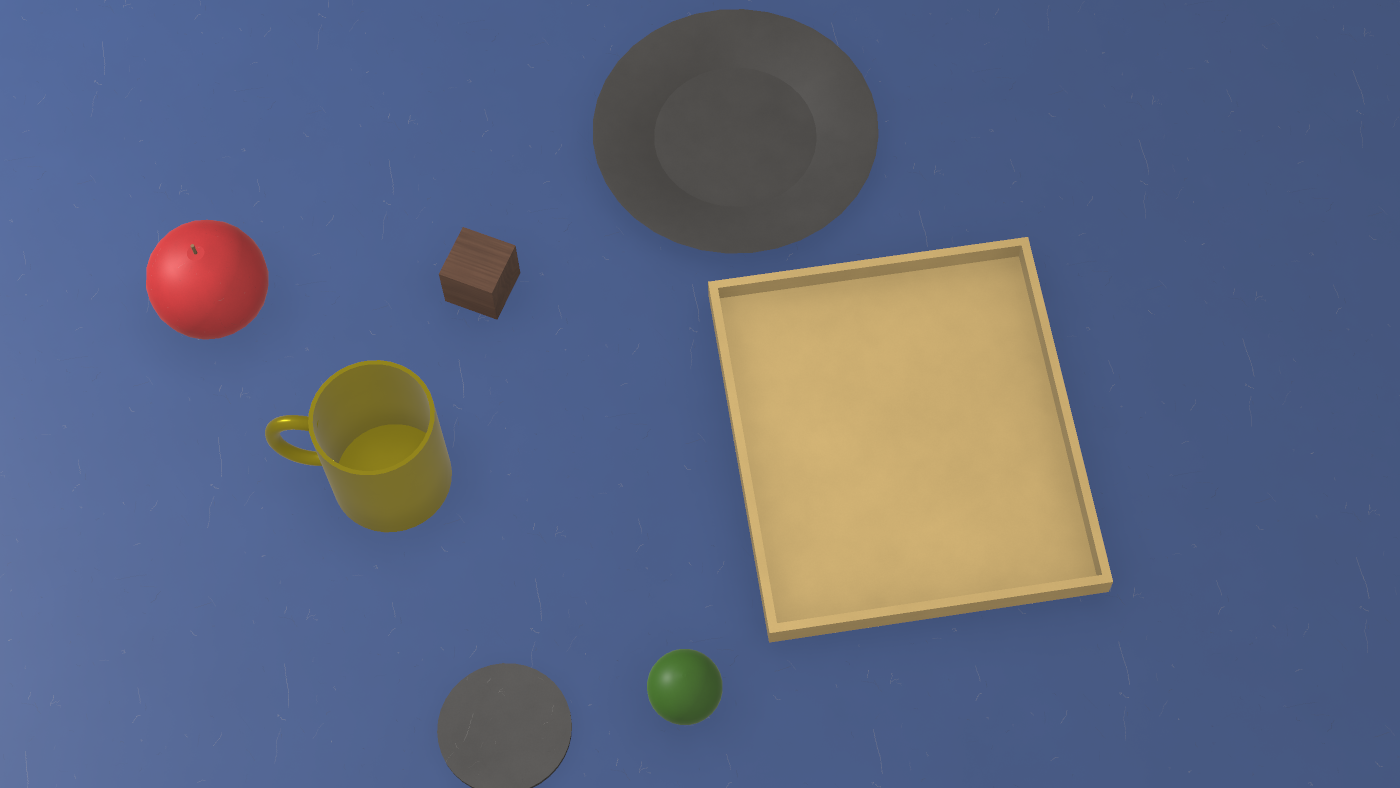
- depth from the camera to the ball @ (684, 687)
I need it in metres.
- ~1.42 m
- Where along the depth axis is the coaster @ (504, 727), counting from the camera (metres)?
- ~1.45 m
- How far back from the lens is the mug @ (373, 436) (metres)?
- ~1.54 m
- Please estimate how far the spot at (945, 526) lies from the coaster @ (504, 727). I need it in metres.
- ~0.33 m
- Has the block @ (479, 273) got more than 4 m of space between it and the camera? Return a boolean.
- false
